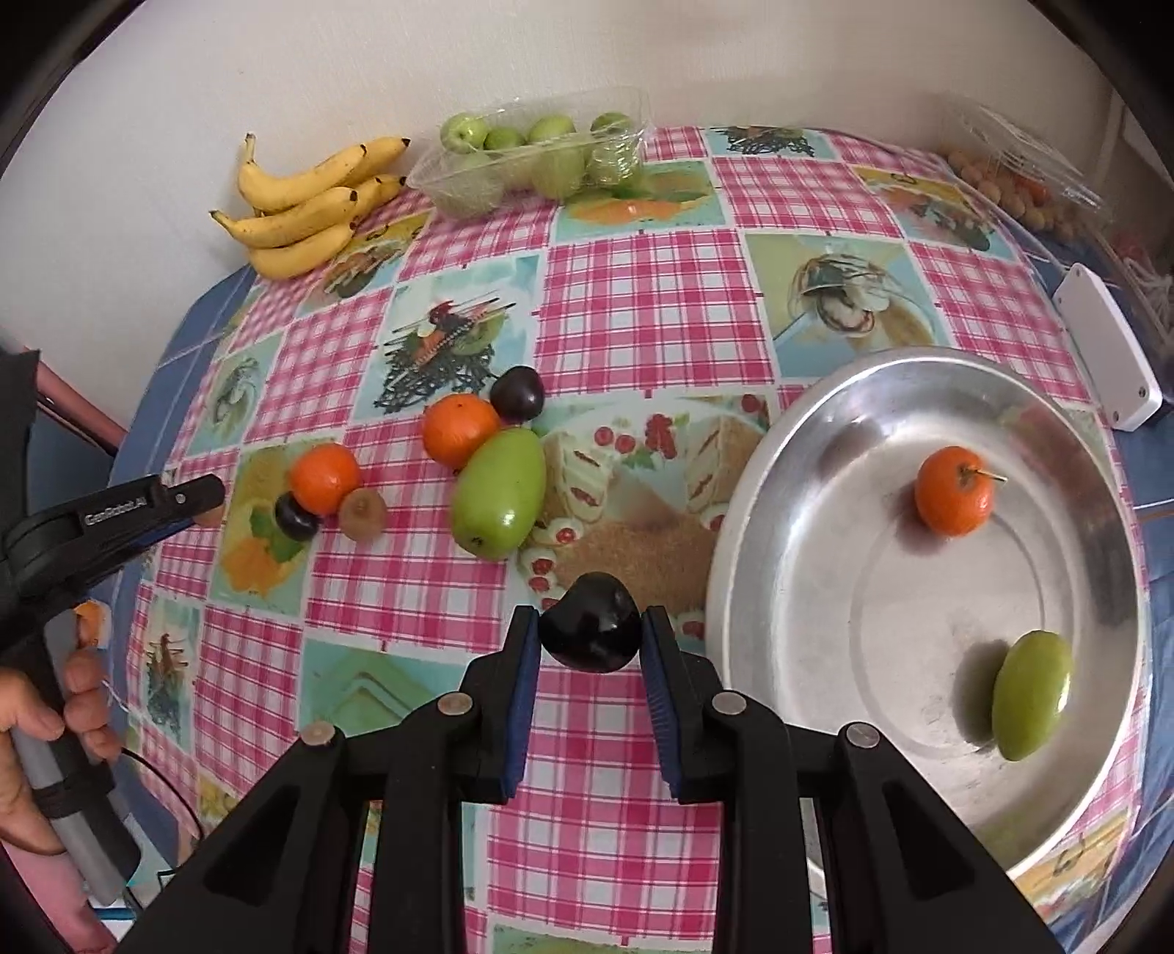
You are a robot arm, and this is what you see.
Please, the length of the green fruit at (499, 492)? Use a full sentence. In the real world, the longest dimension of the green fruit at (499, 492) is about 55 mm.
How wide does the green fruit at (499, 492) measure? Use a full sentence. The estimated width of the green fruit at (499, 492) is 35 mm.
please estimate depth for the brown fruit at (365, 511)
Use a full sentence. From the lens, the brown fruit at (365, 511) is about 195 mm away.
